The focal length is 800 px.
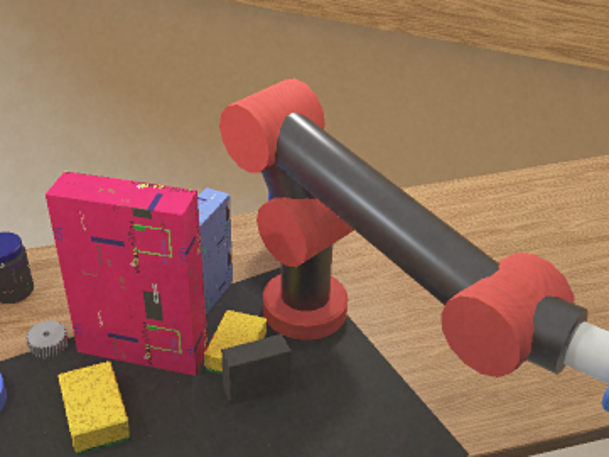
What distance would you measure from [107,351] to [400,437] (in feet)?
1.356

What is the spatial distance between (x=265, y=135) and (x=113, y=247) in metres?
0.233

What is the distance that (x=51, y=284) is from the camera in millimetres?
1234

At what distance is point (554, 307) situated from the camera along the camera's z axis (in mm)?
824

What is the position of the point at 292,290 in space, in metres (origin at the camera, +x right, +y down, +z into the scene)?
(-0.018, 0.088, 1.131)

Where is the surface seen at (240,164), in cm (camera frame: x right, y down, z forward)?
(-8.6, -8.5, 106.3)

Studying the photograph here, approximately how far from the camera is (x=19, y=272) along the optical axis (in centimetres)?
116.7

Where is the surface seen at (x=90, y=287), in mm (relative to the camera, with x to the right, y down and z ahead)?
(-281, 77, 1032)

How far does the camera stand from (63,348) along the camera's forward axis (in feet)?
3.659

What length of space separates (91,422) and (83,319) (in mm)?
159

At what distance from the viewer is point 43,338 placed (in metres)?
1.109

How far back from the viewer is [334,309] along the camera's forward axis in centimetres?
115.3

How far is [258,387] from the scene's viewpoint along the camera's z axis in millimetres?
1050

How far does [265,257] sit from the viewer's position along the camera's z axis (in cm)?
130.3

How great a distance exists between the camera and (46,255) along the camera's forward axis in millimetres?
1290
